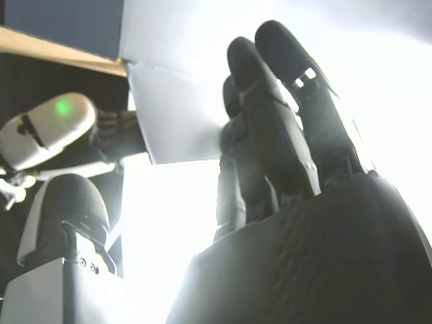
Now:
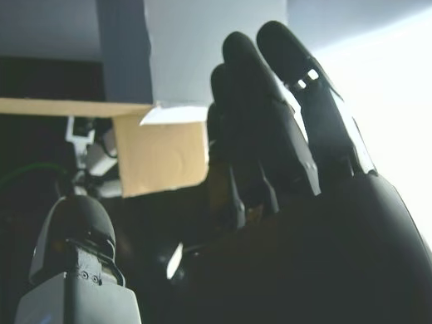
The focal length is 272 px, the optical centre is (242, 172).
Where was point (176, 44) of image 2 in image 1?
out of view
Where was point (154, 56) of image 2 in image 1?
out of view
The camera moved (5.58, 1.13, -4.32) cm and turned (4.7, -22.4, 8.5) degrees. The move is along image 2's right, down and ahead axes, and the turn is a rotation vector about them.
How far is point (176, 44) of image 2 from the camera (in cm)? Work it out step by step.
Match in image 1: out of view, so can't triangulate
Estimated depth ≈ 21.4 cm
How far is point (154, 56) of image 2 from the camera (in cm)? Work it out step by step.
Match in image 1: out of view, so can't triangulate
Estimated depth ≈ 20.5 cm
